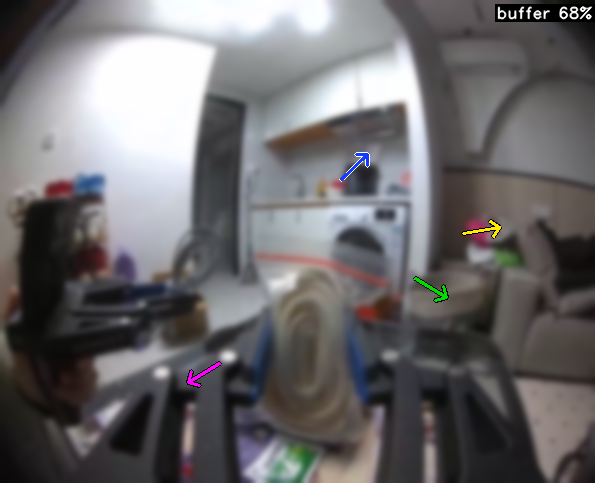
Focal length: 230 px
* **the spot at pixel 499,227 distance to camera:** 44.6 inches
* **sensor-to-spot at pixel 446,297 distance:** 37.5 inches
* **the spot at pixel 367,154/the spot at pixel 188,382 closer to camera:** the spot at pixel 188,382
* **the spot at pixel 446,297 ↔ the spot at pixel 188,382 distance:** 45.1 inches
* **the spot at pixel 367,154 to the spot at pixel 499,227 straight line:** 44.9 inches
